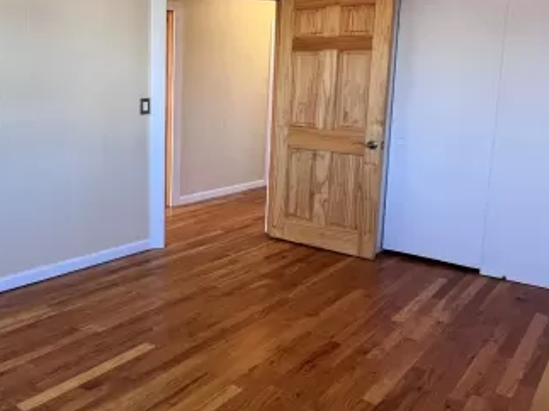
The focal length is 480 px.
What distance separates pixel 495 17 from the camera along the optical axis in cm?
311

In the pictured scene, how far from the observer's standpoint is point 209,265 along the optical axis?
3.51 m

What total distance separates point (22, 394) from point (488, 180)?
2.97m

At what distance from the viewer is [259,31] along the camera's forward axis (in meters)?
5.63

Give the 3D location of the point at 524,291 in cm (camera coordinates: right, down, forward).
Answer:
(161, 53, 326)

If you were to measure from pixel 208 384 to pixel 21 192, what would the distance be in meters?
1.71

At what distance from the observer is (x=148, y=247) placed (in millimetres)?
3785

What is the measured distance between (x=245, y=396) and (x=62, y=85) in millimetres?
2172

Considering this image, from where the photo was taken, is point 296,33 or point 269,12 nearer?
point 296,33

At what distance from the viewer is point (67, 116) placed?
121 inches

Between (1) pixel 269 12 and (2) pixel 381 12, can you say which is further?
(1) pixel 269 12

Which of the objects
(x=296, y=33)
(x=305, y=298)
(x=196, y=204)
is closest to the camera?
(x=305, y=298)

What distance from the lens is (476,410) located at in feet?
6.82

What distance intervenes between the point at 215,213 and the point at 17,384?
9.64 ft

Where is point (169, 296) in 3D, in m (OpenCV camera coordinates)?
(-0.64, 0.52, 2.99)

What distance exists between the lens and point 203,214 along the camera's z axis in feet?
15.9

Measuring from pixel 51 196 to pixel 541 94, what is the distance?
3.21 metres

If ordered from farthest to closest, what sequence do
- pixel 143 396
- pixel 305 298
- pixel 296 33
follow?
pixel 296 33, pixel 305 298, pixel 143 396

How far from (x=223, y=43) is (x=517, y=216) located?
11.6 feet

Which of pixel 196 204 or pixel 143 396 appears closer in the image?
pixel 143 396

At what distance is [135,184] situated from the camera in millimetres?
3598

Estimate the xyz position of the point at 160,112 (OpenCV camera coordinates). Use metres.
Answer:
(-0.88, -0.73, 3.59)

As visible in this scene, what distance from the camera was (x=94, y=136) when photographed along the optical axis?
10.7 feet
